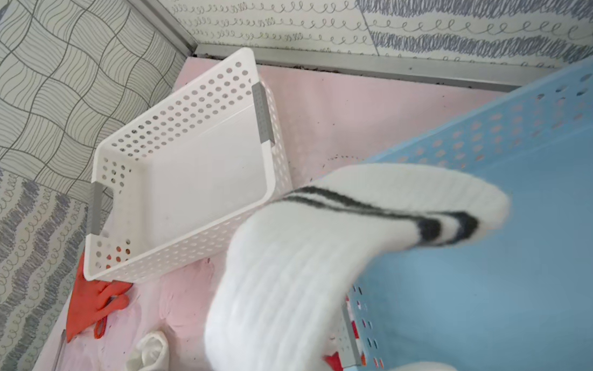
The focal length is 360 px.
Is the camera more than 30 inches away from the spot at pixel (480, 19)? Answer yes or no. No
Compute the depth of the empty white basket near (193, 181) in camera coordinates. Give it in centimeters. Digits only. 52.4
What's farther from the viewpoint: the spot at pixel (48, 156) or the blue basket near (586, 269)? spot at pixel (48, 156)
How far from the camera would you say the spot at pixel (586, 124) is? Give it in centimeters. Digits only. 32.9
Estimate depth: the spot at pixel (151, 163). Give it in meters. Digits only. 0.578
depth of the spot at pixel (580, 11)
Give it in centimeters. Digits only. 31.8
